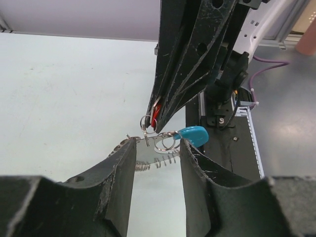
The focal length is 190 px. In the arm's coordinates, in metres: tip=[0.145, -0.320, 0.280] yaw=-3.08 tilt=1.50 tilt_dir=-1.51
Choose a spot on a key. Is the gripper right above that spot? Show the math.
Key: at (155, 115)
Where the gripper would land: (156, 210)
Gap right in the image ≈ -0.002 m
Gap up in the image ≈ 0.032 m
Image right, in the arm's axes = (cos(yaw), sin(yaw)) = (cos(-3.08), sin(-3.08)) = (-0.998, -0.062)
Image up, in the arm's axes = (-sin(yaw), cos(yaw)) = (0.062, -0.998)
Move = gap right × image right + gap up × image up = -0.002 × (-0.998, -0.062) + 0.032 × (0.062, -0.998) = (0.004, -0.032) m
Goal = tip + move = (0.145, -0.320) + (0.004, -0.032) = (0.149, -0.352) m
Length of the move = √(0.004² + (-0.032)²) = 0.032 m
Lined up (within 0.02 m)? 0.032 ≥ 0.02, so no
